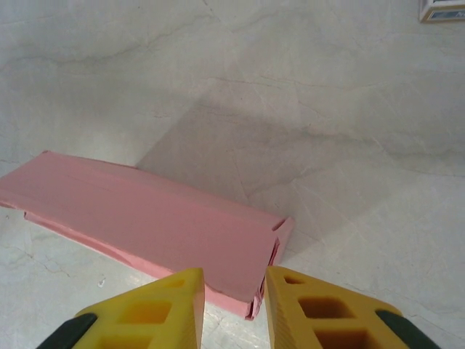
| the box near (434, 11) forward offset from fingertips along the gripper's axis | 16.6 cm |
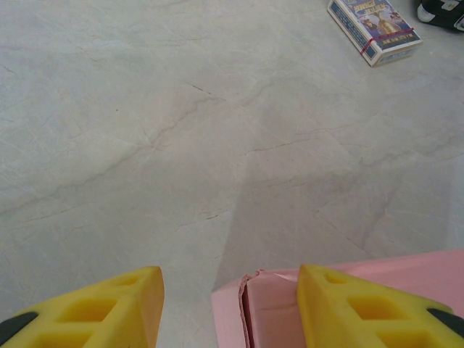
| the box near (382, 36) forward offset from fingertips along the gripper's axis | 24.6 cm |
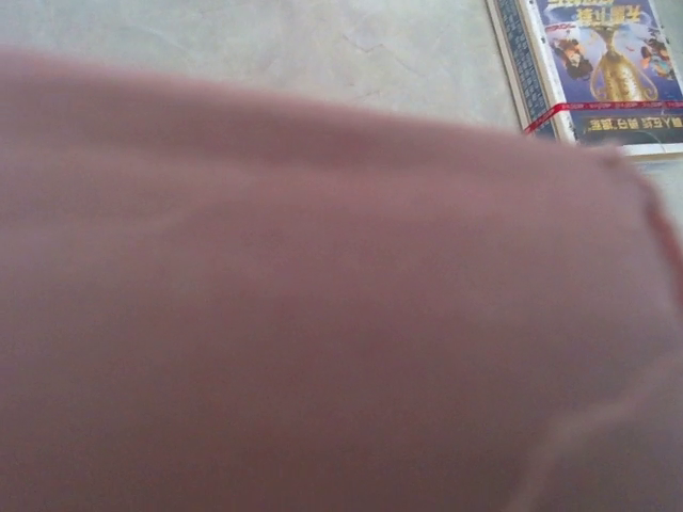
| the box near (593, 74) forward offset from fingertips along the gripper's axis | 8.9 cm |
